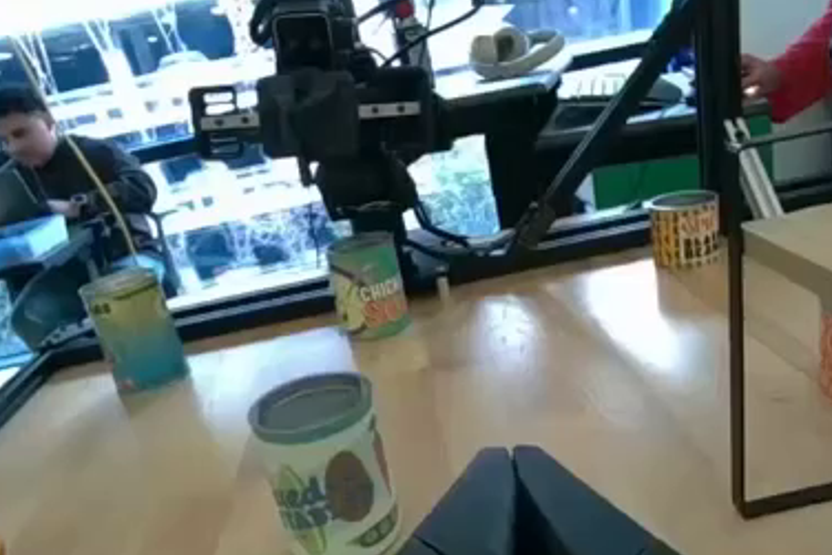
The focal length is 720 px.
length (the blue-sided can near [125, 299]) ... 10.7 centimeters.
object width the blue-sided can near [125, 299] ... 6.0 centimeters.
